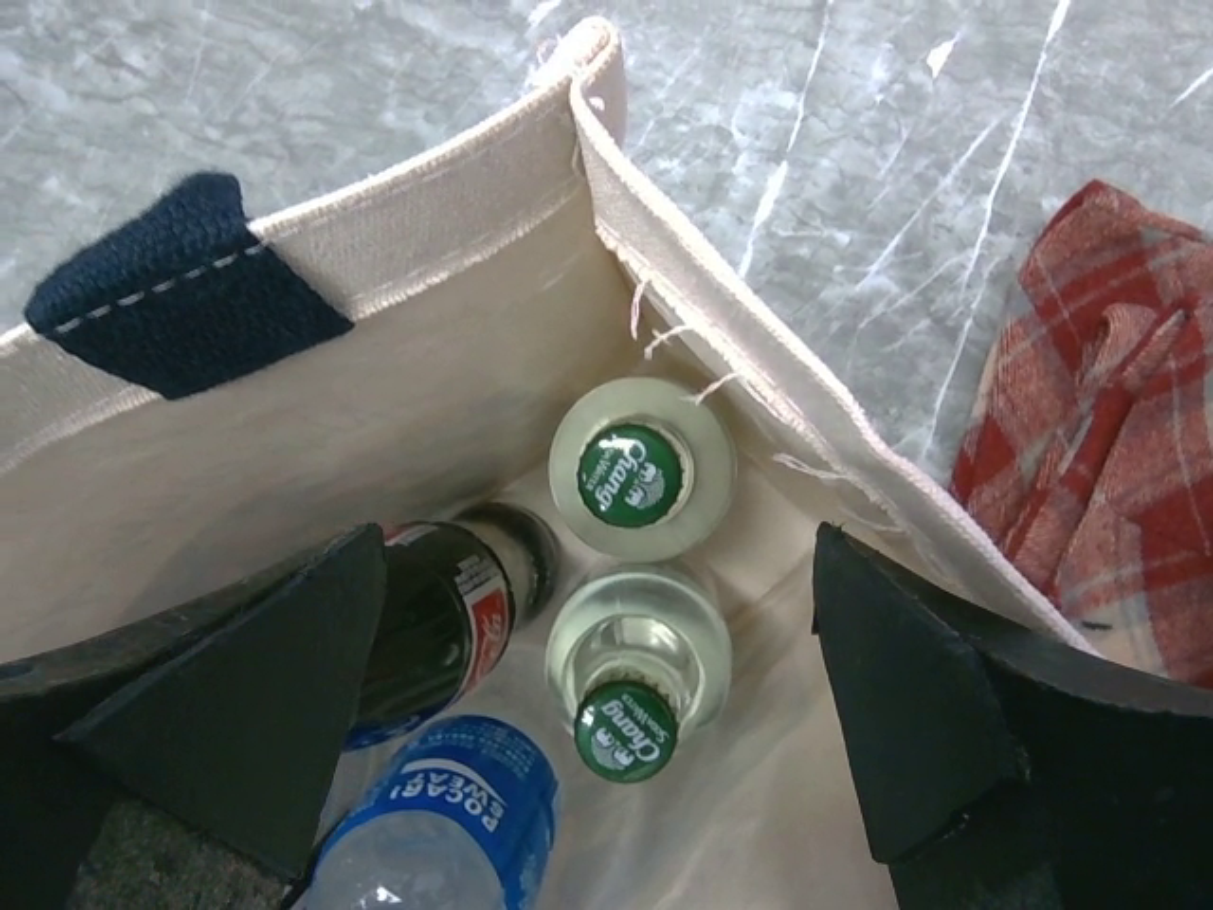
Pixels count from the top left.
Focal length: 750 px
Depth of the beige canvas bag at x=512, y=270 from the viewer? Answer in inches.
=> Somewhere near 5.7 in.
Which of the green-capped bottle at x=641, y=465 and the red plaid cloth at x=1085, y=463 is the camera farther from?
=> The red plaid cloth is further away.
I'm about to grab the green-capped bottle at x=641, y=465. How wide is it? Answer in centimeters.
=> Probably around 5.9 cm.
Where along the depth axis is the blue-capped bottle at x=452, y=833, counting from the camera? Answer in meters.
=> Estimated at 0.202 m.
